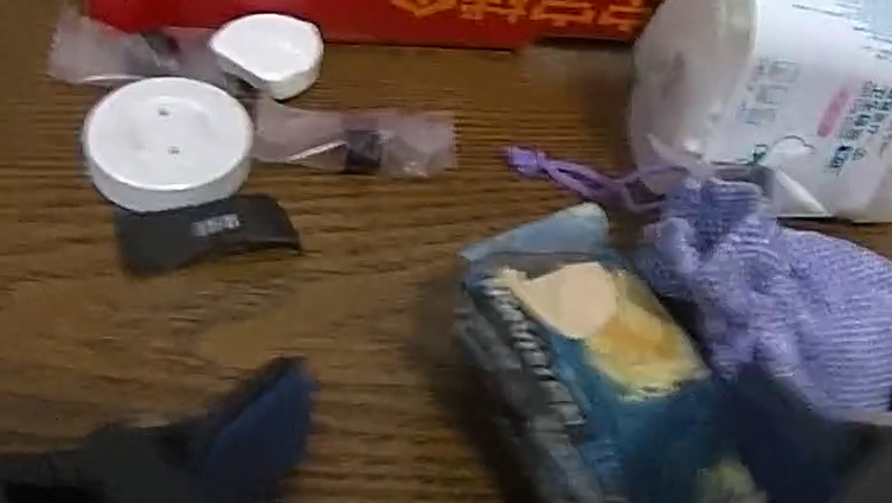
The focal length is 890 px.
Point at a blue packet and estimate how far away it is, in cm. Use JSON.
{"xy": [602, 400], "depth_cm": 14.7}
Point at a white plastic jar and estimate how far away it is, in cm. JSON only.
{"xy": [803, 91], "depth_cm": 21.5}
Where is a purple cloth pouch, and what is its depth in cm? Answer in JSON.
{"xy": [815, 305], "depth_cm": 18.6}
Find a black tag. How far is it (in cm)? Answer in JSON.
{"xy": [205, 234], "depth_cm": 18.7}
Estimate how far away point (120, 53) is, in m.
0.217
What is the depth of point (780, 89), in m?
0.214
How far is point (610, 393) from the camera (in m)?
0.147
